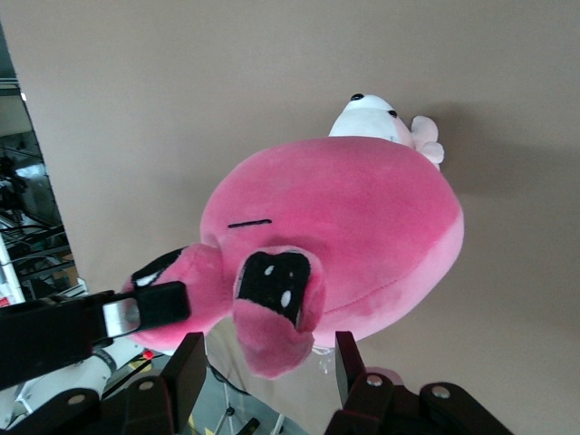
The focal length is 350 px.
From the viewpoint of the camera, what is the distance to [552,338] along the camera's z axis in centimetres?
47.4

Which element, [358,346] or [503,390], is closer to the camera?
[503,390]

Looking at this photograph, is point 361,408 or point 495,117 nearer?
point 361,408

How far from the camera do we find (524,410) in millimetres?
531

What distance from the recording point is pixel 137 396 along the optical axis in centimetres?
10.6

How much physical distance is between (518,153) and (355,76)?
0.241 m

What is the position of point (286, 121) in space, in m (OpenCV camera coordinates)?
(-0.009, -0.168, 0.607)

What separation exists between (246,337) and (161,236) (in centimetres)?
89.3

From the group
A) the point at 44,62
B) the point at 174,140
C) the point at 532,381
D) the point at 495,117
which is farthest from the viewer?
the point at 44,62

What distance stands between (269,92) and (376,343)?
19.44 inches

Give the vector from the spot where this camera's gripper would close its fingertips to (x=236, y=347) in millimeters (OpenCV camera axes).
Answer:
(-137, 285, 773)

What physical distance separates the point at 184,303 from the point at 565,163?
17.63 inches

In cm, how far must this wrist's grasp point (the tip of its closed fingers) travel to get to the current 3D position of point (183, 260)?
6.8

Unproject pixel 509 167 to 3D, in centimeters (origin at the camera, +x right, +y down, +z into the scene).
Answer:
(27.4, -6.5, 43.7)

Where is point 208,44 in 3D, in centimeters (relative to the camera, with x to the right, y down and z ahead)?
(-15.5, -32.5, 64.9)

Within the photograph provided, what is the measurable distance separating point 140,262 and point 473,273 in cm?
94.3

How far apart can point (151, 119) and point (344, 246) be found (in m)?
0.773

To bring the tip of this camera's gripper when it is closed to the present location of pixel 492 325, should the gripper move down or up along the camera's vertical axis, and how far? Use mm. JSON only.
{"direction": "down", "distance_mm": 99}

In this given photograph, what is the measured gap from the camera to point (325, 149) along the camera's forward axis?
21.7 cm

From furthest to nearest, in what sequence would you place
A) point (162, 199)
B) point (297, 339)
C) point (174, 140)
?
point (162, 199) → point (174, 140) → point (297, 339)

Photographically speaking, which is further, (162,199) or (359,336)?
(162,199)

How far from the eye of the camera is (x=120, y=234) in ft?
3.650

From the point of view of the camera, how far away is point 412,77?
1.533ft

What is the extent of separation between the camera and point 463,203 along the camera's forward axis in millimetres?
484

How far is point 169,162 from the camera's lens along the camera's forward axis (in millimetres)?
837

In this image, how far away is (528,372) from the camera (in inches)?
19.95

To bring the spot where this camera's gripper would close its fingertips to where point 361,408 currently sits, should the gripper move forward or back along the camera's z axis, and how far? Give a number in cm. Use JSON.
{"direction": "back", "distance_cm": 6.8}
